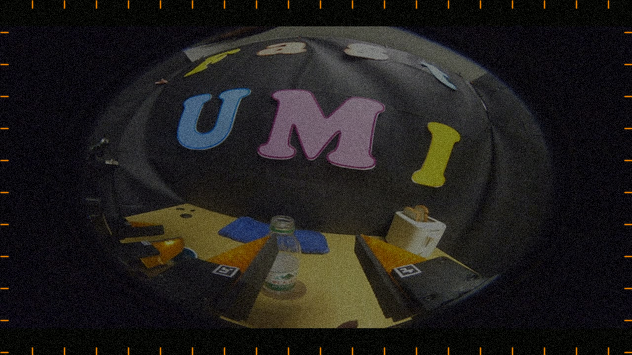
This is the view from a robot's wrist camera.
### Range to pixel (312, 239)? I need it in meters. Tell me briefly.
Close to 0.536 m.

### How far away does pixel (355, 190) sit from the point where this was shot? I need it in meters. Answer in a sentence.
Pixel (355, 190) sits about 0.558 m away.

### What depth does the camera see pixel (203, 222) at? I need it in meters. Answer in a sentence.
Its depth is about 0.509 m.

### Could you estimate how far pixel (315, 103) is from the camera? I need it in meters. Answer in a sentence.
It's about 0.488 m away.

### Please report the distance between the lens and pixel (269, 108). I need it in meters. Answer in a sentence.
It's about 0.496 m away.

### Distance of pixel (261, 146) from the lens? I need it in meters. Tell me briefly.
0.523 m.

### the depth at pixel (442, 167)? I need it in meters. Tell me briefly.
About 0.515 m.

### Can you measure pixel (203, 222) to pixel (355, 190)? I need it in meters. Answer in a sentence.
I get 0.584 m.

